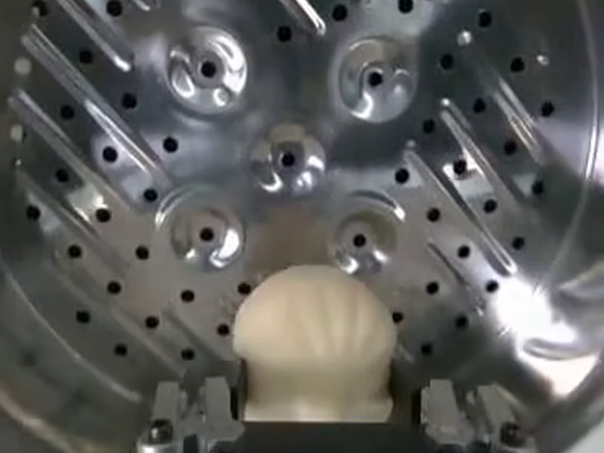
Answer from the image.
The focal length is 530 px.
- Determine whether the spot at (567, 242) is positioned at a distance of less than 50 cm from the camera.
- Yes
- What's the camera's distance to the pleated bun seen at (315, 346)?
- 22.3 cm
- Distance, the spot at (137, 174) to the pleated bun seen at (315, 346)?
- 11.2 cm
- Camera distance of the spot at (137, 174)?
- 24.3 cm
